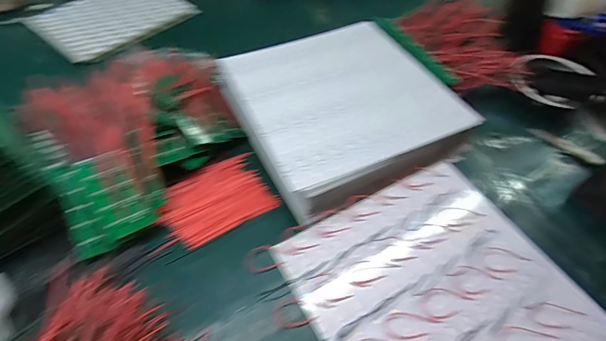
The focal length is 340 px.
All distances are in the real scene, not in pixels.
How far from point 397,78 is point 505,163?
19.9cm

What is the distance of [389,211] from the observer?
1.446 ft

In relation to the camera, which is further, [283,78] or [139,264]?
[283,78]

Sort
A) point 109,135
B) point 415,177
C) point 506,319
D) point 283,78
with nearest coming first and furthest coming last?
point 506,319
point 109,135
point 415,177
point 283,78

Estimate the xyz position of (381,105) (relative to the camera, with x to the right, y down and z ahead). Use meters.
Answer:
(0.112, -0.092, 0.492)

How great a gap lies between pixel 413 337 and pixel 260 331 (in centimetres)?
15.6

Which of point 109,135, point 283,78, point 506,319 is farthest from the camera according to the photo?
point 283,78

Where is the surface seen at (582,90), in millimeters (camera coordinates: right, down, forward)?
(460, -132, 568)

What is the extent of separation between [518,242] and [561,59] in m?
0.384

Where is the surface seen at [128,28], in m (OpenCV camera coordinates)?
(-0.333, -0.272, 0.659)

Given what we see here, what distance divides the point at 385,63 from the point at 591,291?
39.0 centimetres

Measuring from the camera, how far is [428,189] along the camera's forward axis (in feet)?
1.525

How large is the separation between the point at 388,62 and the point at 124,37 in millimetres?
486

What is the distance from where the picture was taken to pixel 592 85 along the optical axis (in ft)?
1.870

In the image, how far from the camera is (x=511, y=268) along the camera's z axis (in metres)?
0.398

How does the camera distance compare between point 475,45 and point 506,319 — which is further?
point 475,45

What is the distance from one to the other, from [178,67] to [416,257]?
0.467 meters

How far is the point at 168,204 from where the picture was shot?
41.8 cm

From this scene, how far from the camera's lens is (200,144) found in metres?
0.464

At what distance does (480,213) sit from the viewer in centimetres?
43.7

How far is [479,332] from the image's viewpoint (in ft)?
1.167

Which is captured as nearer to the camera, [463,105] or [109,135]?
[109,135]

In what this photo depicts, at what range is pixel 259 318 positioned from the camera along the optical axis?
35.9cm
